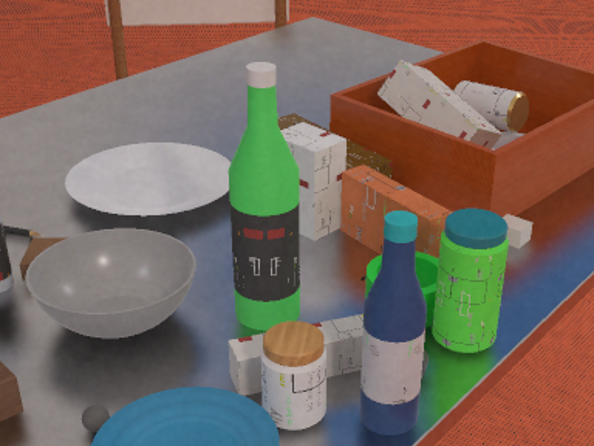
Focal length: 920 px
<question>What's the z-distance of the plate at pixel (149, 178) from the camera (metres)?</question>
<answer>1.41</answer>
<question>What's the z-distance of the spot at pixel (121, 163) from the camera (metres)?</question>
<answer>1.44</answer>
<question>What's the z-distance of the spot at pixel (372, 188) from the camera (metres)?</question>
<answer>1.19</answer>
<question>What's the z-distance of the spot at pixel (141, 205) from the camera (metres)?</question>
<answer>1.33</answer>
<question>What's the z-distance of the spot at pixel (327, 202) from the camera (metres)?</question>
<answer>1.24</answer>
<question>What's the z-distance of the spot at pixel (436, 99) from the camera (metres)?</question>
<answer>1.34</answer>
